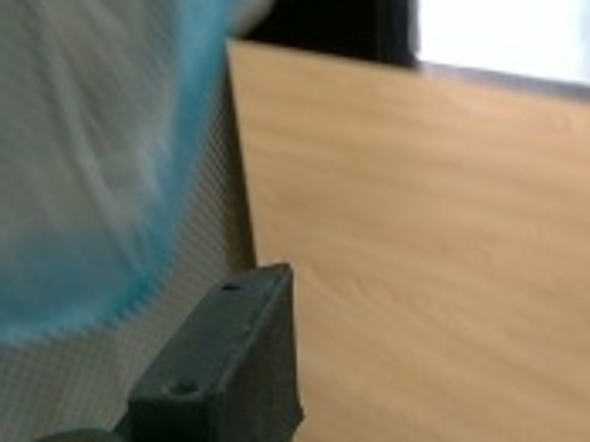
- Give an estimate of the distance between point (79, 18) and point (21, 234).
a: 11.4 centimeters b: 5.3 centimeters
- b: 5.3 centimeters
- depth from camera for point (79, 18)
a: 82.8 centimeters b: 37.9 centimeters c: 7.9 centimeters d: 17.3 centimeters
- d: 17.3 centimeters
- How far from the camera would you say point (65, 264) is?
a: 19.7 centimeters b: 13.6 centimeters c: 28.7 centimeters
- a: 19.7 centimeters
